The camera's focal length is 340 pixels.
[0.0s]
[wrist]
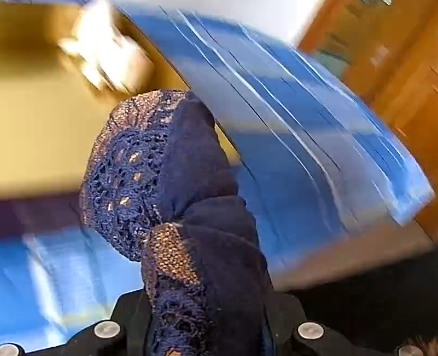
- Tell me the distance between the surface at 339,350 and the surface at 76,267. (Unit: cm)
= 19.7
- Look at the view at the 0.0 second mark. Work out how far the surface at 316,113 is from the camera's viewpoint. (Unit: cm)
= 58.2
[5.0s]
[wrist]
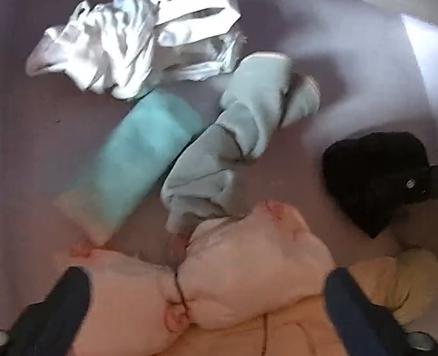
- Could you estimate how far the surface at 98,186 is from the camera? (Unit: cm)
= 21.2
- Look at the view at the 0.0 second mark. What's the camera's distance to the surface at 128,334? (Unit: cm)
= 7.3
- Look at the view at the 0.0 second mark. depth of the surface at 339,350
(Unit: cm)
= 6.6
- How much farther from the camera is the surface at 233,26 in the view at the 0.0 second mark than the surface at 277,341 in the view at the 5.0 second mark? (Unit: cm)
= 57.1
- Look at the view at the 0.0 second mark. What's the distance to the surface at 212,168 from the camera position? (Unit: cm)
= 10.5
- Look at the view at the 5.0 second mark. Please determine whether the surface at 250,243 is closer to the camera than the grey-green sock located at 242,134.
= Yes
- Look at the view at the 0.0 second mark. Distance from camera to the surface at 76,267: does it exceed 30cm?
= No
